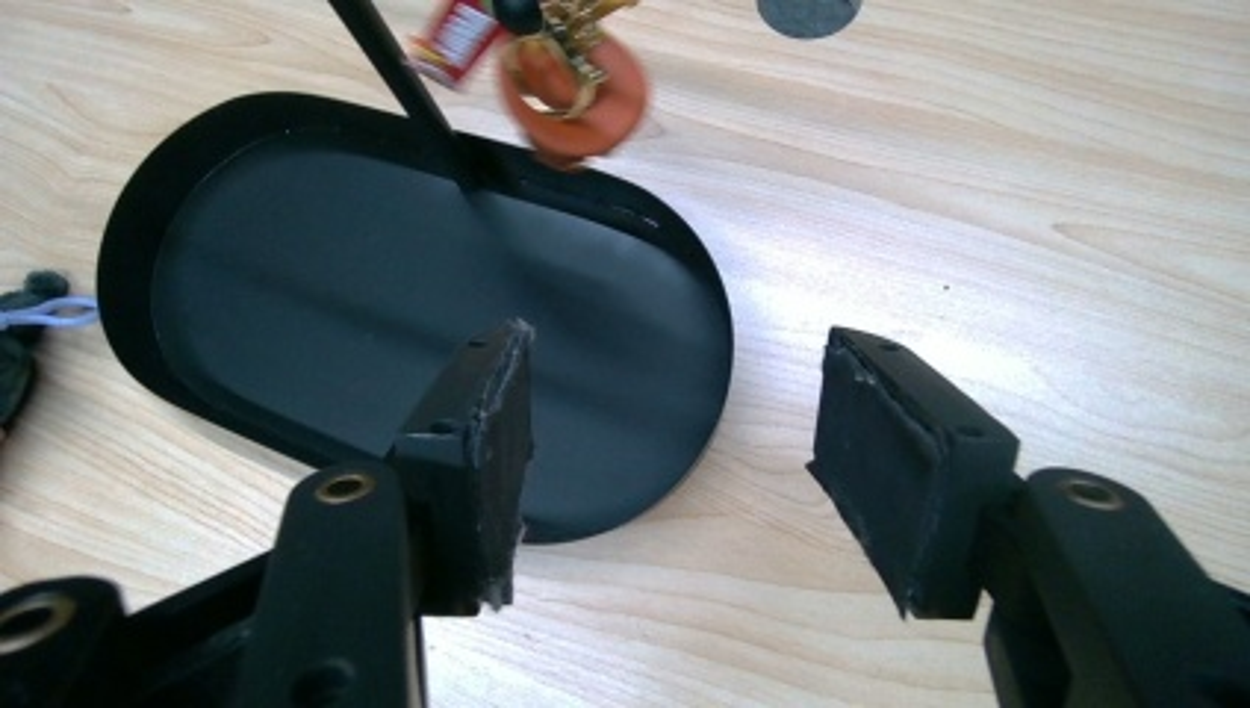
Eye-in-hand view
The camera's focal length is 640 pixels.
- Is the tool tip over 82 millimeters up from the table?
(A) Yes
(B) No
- A
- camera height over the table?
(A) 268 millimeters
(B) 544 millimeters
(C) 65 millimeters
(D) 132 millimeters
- A
